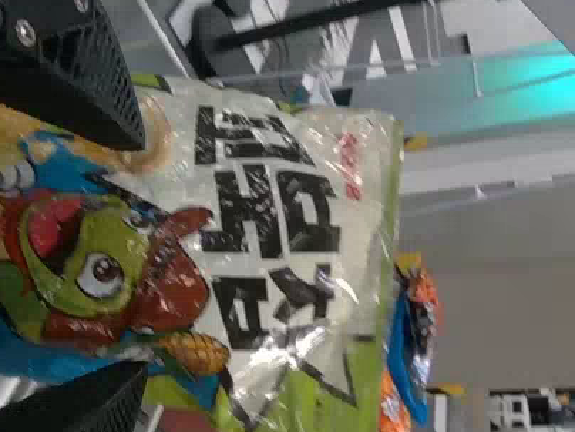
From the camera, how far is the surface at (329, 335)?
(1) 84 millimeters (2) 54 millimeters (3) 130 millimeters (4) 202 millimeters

4

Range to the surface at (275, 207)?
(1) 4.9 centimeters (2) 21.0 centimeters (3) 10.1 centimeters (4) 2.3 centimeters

2

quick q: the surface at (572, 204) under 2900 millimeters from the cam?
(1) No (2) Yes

2

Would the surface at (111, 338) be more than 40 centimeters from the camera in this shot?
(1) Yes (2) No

2

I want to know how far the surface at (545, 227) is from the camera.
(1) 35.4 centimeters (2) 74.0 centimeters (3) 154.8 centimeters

3

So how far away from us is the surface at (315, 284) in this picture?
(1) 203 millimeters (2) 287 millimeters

1

